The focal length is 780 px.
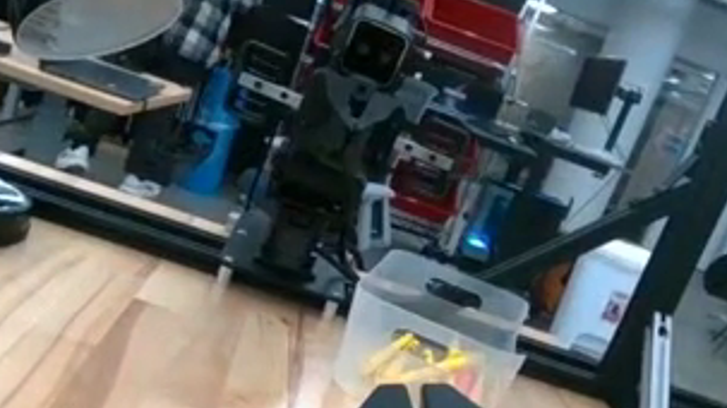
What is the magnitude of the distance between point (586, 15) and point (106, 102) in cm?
371.5

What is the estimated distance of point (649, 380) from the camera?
745 millimetres

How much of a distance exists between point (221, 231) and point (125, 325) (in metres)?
0.31

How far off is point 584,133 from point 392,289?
3766 mm

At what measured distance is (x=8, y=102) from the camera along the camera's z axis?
100.12 inches

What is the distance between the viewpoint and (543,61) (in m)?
4.51

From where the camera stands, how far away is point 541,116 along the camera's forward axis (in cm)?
446.6

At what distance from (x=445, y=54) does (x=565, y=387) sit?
379.6 centimetres

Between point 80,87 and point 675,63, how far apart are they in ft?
13.37

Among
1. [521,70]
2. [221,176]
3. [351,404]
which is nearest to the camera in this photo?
[351,404]

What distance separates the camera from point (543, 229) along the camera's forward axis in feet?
14.02

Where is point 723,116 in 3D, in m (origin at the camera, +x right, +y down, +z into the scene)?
(0.337, -0.080, 0.744)

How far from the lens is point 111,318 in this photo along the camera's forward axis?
57.9cm

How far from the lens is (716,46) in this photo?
16.304 feet

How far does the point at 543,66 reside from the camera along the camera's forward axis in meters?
4.50

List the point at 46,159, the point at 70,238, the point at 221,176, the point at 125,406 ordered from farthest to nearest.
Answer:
1. the point at 221,176
2. the point at 46,159
3. the point at 70,238
4. the point at 125,406

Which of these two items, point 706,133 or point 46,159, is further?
point 46,159

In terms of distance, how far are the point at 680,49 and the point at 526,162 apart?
4.943ft

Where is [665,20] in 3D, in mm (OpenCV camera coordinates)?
(1864, -1118, 4962)

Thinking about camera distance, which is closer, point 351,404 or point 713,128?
point 351,404

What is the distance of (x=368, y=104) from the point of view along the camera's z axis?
586 mm

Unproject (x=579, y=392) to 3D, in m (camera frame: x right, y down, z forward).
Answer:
(0.226, 0.197, 0.799)

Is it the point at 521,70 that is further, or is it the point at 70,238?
the point at 521,70
